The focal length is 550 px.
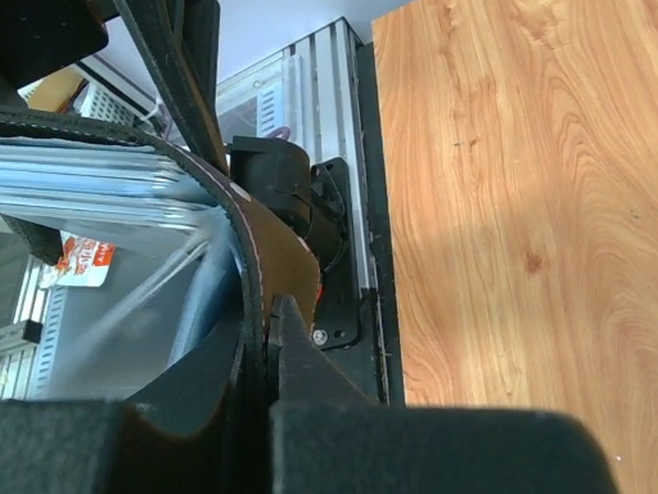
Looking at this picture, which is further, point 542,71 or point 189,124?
point 542,71

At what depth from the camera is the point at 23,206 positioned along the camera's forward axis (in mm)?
135

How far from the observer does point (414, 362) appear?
0.453m

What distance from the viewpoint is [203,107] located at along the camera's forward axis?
153mm

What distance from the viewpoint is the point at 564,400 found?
38.6 centimetres

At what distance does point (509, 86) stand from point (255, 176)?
254 mm

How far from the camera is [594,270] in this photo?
410 millimetres

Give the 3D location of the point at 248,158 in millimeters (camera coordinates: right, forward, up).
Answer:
(-64, 432, 70)

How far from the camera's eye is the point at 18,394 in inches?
28.10

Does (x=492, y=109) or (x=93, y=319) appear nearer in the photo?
(x=492, y=109)

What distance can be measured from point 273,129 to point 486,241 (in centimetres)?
31.1

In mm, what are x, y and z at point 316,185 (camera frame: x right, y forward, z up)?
(-13, 562, 62)

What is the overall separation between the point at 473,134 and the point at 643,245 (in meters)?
0.173

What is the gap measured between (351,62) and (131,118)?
343 mm

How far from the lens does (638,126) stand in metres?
0.435

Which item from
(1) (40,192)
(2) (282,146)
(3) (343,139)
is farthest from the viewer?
(3) (343,139)

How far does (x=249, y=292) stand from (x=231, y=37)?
0.652 m

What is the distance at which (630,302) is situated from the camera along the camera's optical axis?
39.0cm

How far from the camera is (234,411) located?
7.2 centimetres

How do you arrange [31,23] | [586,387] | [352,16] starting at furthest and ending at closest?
[352,16], [586,387], [31,23]

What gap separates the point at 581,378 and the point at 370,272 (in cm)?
19.6

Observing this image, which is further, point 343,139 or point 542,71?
point 343,139

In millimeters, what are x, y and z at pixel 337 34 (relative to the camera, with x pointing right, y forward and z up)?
(9, 669, 259)
